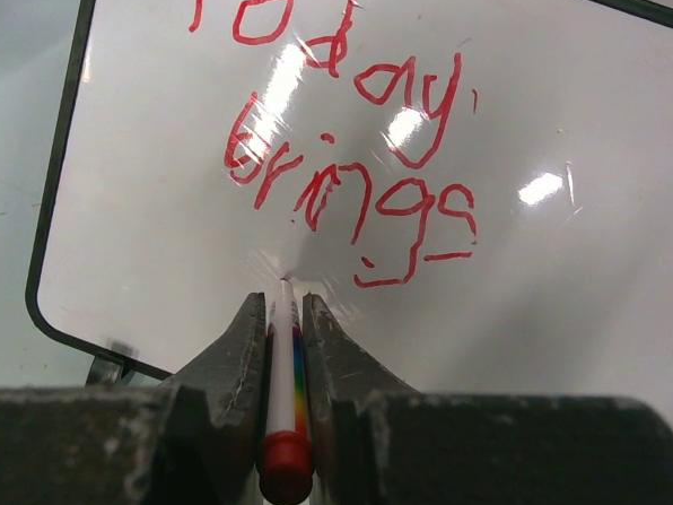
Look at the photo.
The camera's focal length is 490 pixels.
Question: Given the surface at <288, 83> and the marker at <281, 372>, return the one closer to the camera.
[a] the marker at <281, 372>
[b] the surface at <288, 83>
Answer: [a]

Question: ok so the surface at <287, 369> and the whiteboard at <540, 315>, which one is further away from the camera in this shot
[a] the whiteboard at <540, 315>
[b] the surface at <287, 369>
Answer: [a]

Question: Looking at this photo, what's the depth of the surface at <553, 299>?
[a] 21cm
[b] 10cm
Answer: [a]

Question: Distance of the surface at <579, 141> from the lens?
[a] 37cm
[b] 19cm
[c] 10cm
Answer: [b]

